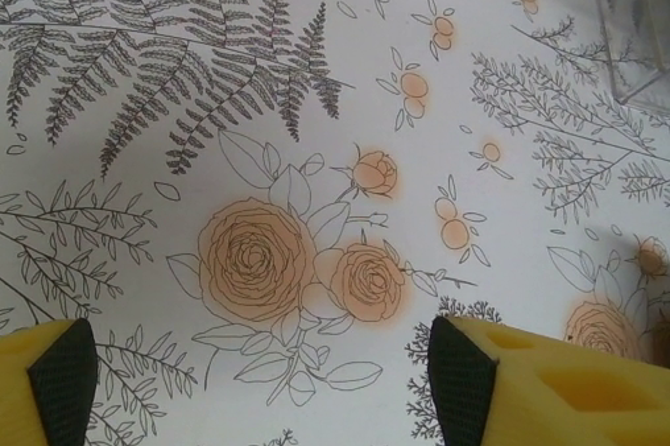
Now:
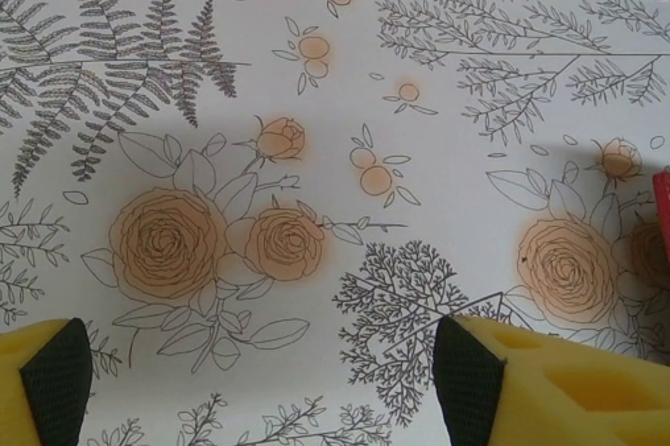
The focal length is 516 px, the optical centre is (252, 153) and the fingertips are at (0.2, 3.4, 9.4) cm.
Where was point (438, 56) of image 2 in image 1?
[519, 122]
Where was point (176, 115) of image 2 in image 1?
[278, 124]
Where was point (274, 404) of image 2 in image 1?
out of view
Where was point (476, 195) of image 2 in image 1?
[537, 267]
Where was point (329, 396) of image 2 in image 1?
out of view
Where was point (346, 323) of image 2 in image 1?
[414, 375]
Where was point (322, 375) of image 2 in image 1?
[389, 424]
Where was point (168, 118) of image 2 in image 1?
[270, 125]
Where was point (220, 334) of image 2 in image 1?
[298, 367]
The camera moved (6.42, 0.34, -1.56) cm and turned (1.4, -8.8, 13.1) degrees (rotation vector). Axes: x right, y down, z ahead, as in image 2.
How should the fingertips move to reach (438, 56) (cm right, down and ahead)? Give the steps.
In image 1: (519, 122)
Lens distortion: small
Without the rotation = (519, 122) rotated by (-1.4, 8.8, -13.1) degrees = (613, 57)
Parallax in x = 613 - 438 = 175 px
Pixels from centre = 613 - 252 = 361 px
Depth = (focal length · move right - pixels from centre · move ahead) / parallax = (516 · 6.42 - 361 · (-1.56)) / 175 = (3312.72 - (-563.16)) / 175 = 3875.88 / 175 = 22.1 cm
Right of the camera = (x - centre x) · depth / focal length = (438 - 252) · 22.1 / 516 = 8.0 cm
Down from the camera = (y - centre y) · depth / focal length = (56 - 153) · 22.1 / 516 = -4.2 cm
From the fingertips = (right, down, depth) - fingertips = (8.0, -4.2, 22.1) - (0.2, 3.4, 9.4) = (7.8, -7.6, 12.7) cm
If I closed now, would that point be between the fingertips? no
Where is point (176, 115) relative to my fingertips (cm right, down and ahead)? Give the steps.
In image 1: (278, 124)
Lens distortion: small
Without the rotation = (278, 124) rotated by (-1.4, 8.8, -13.1) degrees = (352, 122)
Parallax in x = 352 - 176 = 176 px
Pixels from centre = 352 - 252 = 100 px
Depth = (focal length · move right - pixels from centre · move ahead) / parallax = (516 · 6.42 - 100 · (-1.56)) / 176 = (3312.72 - (-156)) / 176 = 3468.72 / 176 = 19.7 cm
Right of the camera = (x - centre x) · depth / focal length = (176 - 252) · 19.7 / 516 = -2.9 cm
Down from the camera = (y - centre y) · depth / focal length = (115 - 153) · 19.7 / 516 = -1.5 cm
From the fingertips = (right, down, depth) - fingertips = (-2.9, -1.5, 19.7) - (0.2, 3.4, 9.4) = (-3.1, -4.9, 10.3) cm
If I closed now, would that point be between the fingertips? no
